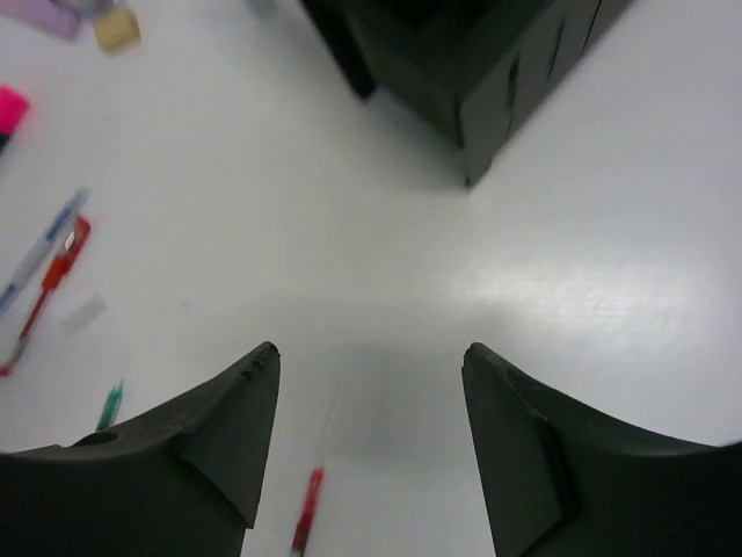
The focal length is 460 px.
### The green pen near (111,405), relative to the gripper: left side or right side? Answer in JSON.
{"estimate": "left"}

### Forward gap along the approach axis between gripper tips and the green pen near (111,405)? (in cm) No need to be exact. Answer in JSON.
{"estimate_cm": 8}

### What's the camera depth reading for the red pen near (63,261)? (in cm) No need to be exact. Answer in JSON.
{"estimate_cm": 36}

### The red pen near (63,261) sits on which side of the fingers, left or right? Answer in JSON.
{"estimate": "left"}

